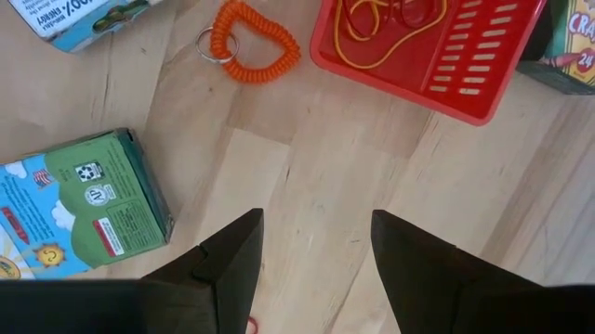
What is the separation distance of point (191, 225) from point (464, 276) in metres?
0.186

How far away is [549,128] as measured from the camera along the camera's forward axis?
0.254 meters

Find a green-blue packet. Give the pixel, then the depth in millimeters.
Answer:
(80, 204), 168 millimeters

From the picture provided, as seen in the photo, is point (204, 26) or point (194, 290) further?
point (204, 26)

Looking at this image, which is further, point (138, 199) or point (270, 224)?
point (270, 224)

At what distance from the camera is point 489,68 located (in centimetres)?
17.5

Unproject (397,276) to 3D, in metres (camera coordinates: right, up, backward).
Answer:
(0.029, -0.030, -0.085)

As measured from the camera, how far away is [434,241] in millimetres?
79

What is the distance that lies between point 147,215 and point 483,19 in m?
0.236

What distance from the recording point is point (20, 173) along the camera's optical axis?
15.8cm

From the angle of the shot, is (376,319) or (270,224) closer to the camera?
(270,224)

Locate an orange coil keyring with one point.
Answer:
(253, 44)

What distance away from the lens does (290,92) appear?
202mm

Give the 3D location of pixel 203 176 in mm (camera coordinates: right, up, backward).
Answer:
(-61, -5, -205)

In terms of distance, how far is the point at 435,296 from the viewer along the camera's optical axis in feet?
0.221

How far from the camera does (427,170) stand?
0.788 feet

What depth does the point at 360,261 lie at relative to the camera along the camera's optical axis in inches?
9.83

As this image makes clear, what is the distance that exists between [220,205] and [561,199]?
12.12 inches

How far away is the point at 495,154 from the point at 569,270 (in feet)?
0.565
